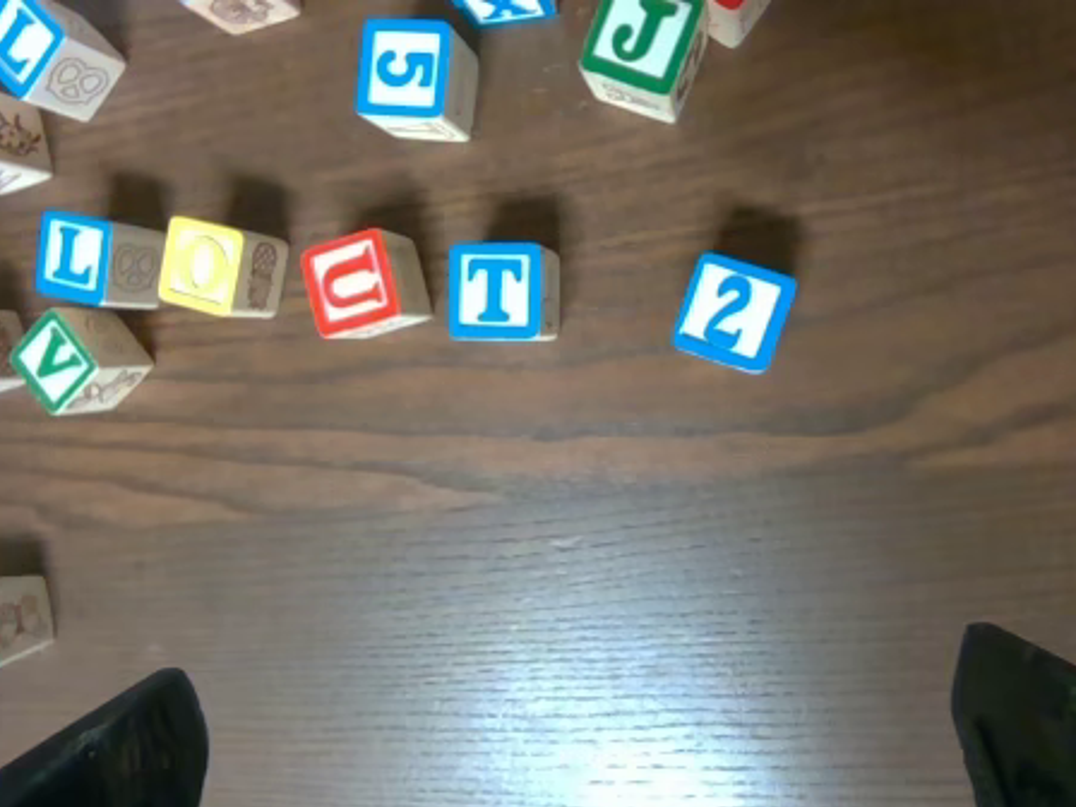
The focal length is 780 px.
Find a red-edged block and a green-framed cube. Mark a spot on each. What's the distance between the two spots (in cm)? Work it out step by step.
Red-edged block: pixel (363, 279), depth ~ 25.6 cm
Green-framed cube: pixel (647, 39), depth ~ 23.0 cm
Difference in the image plane ~ 11.2 cm
Depth difference = 25.6 - 23.0 = 2.6 cm
Straight-line distance = sqrt(difference in the image plane**2 + depth difference**2) = sqrt(11.2**2 + 2.6**2) = 11.5 cm
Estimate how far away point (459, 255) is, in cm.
24.9
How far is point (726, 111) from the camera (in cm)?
25.6
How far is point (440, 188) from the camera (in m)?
0.279
